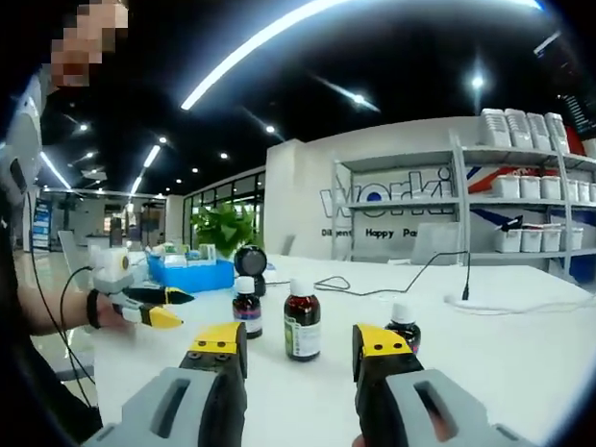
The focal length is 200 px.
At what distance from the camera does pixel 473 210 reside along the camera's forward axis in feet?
5.80

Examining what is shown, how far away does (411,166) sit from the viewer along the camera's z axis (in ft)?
7.59

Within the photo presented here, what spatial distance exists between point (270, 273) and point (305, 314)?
16.63 inches

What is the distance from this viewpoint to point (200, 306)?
411 mm

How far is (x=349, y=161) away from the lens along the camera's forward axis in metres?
2.39

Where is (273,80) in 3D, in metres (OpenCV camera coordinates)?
(-0.333, -1.839, 2.126)

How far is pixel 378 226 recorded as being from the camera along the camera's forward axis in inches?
103.32

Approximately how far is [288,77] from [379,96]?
1.22m

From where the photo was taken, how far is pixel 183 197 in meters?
6.40

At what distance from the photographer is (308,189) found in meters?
3.42

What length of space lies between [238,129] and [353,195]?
2.36 m

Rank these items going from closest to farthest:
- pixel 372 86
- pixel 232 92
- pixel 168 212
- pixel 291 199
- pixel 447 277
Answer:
pixel 447 277, pixel 372 86, pixel 232 92, pixel 291 199, pixel 168 212

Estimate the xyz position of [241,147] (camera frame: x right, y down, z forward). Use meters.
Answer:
(-1.213, -1.629, 4.040)

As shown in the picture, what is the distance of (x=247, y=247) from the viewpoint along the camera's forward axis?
0.53 m

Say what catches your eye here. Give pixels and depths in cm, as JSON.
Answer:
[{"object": "small bottle", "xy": [245, 306], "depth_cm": 28.7}, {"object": "green-labelled bottle", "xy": [303, 322], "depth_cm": 22.5}]

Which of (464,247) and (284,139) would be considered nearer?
(464,247)

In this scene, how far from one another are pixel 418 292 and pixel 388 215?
226.8 cm

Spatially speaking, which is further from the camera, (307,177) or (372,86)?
(307,177)
